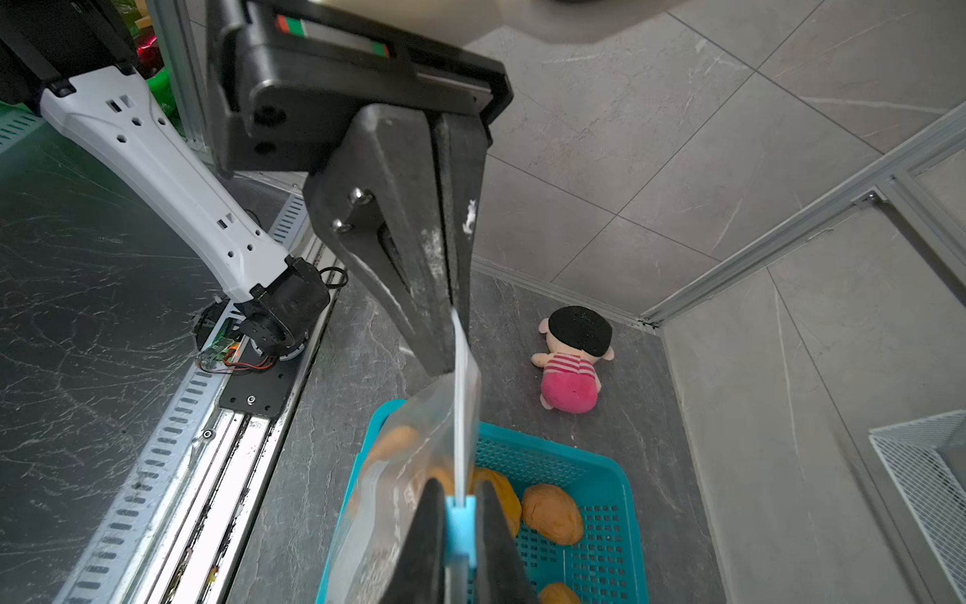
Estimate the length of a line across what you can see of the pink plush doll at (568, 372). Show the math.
True size ≈ 17.2 cm
Edge pixels: (559, 409), (585, 307)
Apparent size = √((585 - 559)² + (409 - 307)²) = 105 px
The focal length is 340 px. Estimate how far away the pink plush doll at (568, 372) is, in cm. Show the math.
Distance = focal length · true size / apparent size = 340 · 17.2 / 105 = 55.7 cm
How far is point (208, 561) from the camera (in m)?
0.347
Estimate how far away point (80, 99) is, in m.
0.259
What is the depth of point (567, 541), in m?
0.441
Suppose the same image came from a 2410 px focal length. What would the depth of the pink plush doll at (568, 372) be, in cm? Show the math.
Distance = focal length · true size / apparent size = 2410 · 17.2 / 105 = 394.8 cm
